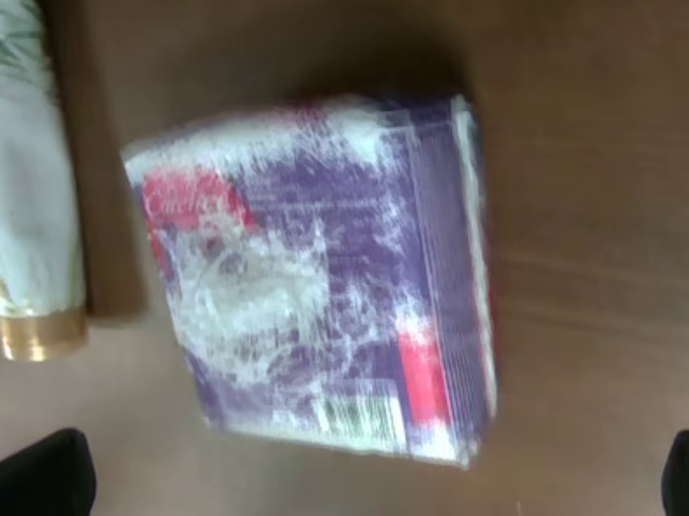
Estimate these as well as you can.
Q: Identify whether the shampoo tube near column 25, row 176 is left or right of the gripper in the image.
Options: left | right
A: left
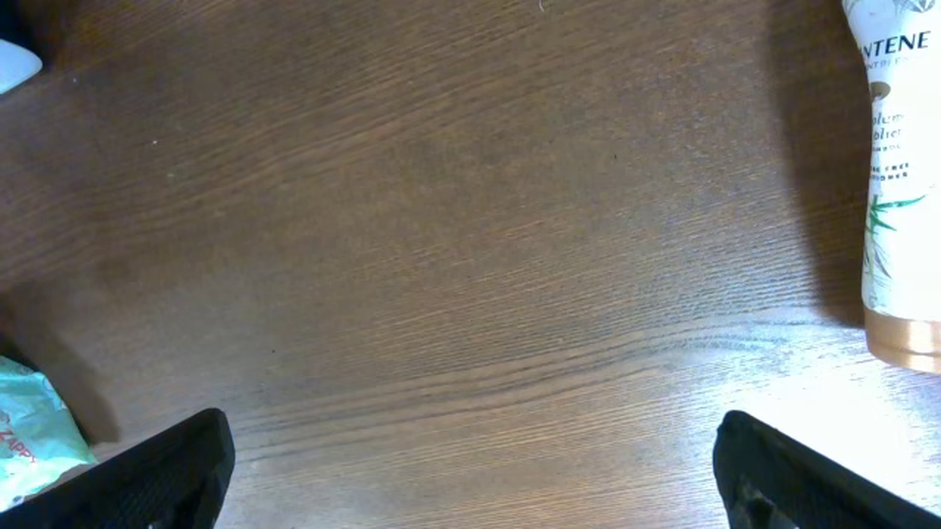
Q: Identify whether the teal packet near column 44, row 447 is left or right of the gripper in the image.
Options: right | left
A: left
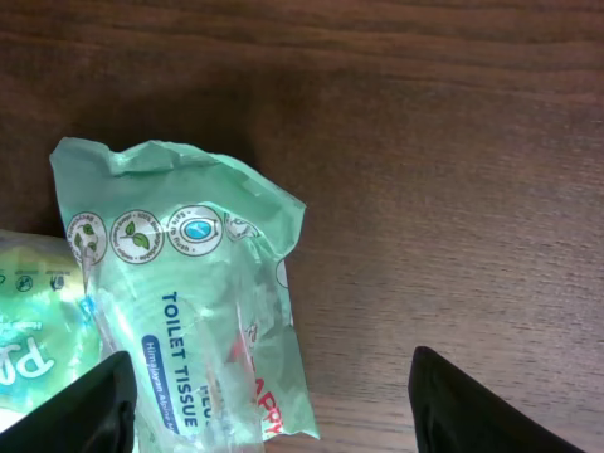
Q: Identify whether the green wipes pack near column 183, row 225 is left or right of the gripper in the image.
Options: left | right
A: left
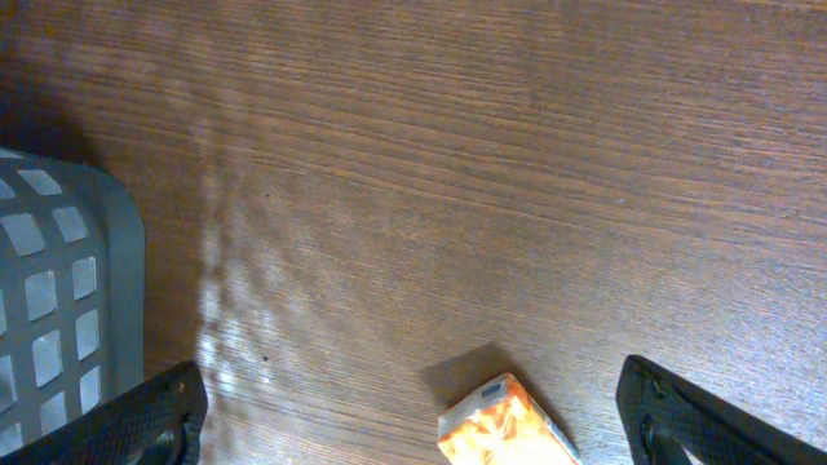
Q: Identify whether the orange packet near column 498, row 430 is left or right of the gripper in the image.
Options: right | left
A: right
